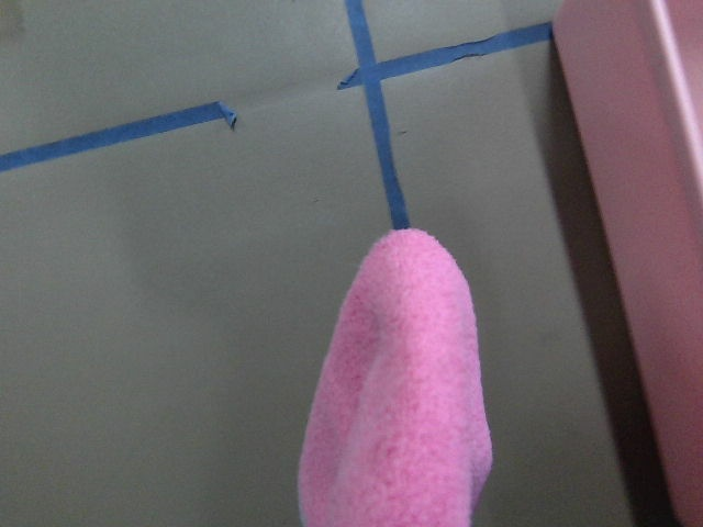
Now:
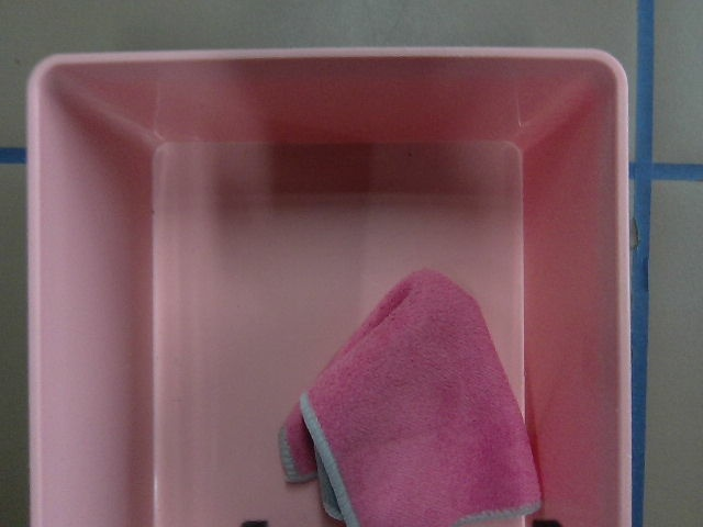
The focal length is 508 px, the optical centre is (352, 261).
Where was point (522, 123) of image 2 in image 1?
out of view
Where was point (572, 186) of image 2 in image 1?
out of view
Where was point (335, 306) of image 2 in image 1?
out of view
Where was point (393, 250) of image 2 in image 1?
out of view
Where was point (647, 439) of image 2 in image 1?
out of view
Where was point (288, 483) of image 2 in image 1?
out of view
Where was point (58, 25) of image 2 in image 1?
out of view
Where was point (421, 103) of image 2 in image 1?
out of view
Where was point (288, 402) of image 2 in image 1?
out of view
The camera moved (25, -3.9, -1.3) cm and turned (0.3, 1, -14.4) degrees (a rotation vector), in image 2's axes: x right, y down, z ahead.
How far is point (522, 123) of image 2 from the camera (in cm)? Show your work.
In image 1: out of view, so can't triangulate
Depth ≈ 27.6 cm
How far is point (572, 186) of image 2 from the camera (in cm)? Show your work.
In image 1: out of view, so can't triangulate
Depth ≈ 24.3 cm
